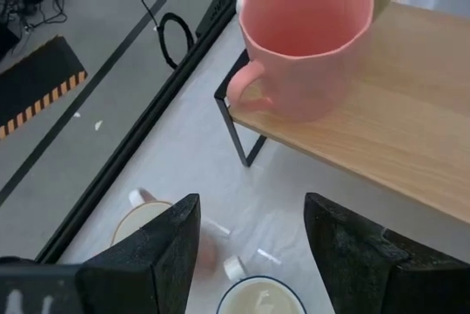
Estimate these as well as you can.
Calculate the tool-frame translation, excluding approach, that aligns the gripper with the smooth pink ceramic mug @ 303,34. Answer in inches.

Go 2.0 inches right and 2.9 inches up.

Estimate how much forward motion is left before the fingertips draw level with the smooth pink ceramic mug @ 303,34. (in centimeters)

16.3 centimeters along the approach axis.

